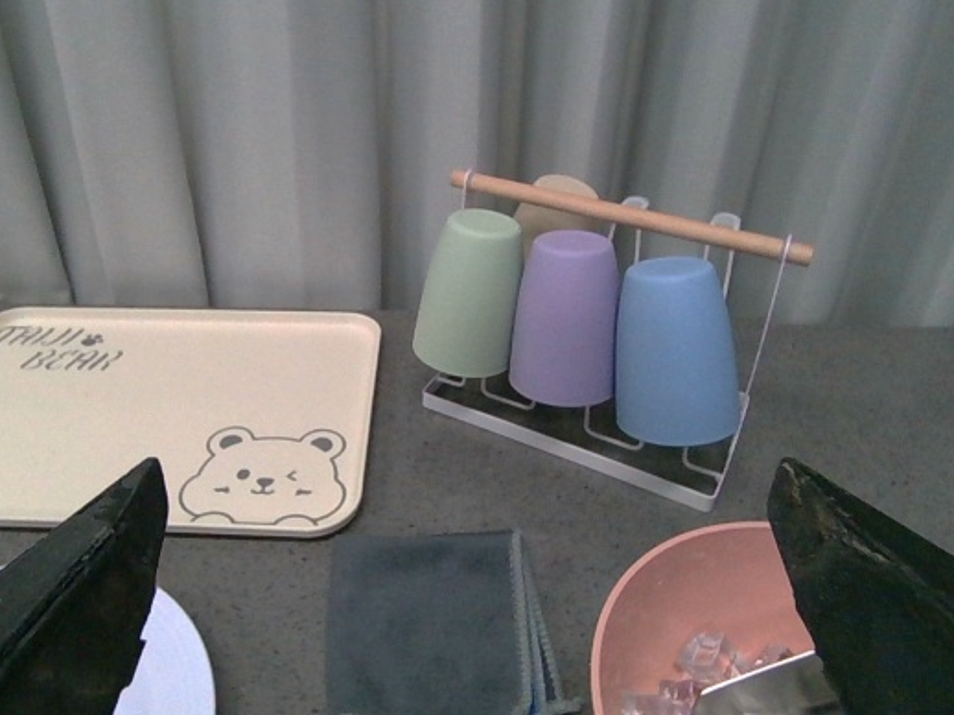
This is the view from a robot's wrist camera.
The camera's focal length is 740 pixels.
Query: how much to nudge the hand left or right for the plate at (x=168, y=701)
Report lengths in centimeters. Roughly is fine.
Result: left: 12 cm
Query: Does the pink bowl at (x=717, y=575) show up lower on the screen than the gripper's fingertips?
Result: yes
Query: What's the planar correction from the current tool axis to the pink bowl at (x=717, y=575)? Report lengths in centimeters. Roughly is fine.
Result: right: 15 cm / down: 22 cm
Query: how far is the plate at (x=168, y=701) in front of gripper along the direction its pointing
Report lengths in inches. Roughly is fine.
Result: about 6 in
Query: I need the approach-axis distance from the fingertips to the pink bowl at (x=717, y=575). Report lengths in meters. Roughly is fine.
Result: about 0.17 m
